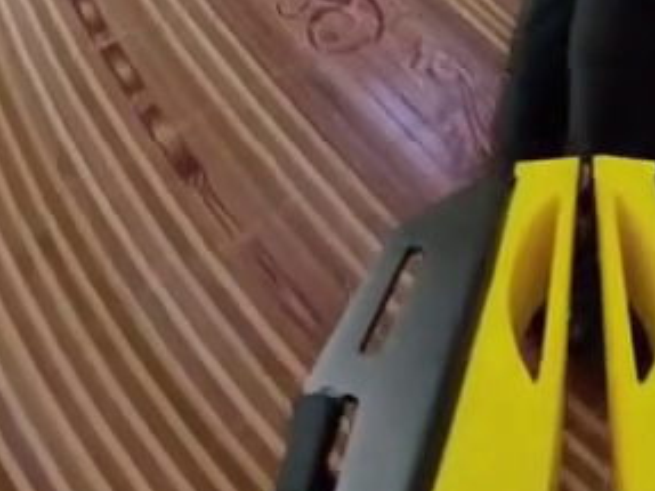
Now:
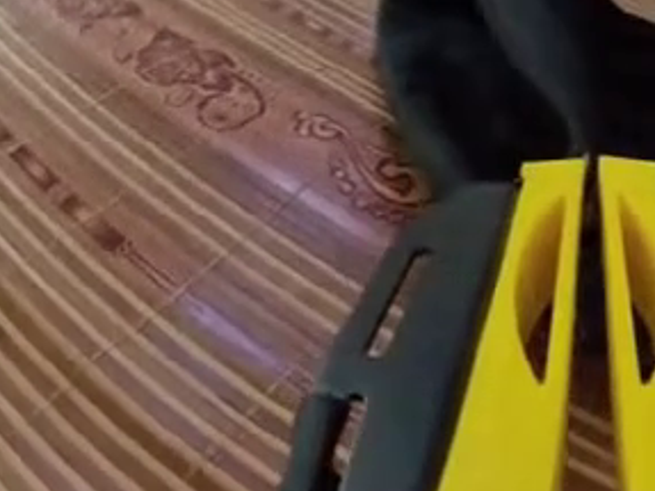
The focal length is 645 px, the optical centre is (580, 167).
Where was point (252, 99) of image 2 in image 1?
[370, 18]
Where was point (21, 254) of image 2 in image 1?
[86, 169]
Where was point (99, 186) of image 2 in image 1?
[185, 98]
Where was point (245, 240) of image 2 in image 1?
[331, 190]
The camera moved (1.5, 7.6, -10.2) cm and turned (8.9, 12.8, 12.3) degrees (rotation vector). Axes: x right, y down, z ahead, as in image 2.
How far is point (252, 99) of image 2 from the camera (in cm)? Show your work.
Match in image 1: (370, 18)
Lens distortion: too large to triangulate
Depth ~ 65.2 cm
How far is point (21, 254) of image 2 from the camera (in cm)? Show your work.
Match in image 1: (86, 169)
Lens distortion: too large to triangulate
Depth ~ 40.9 cm
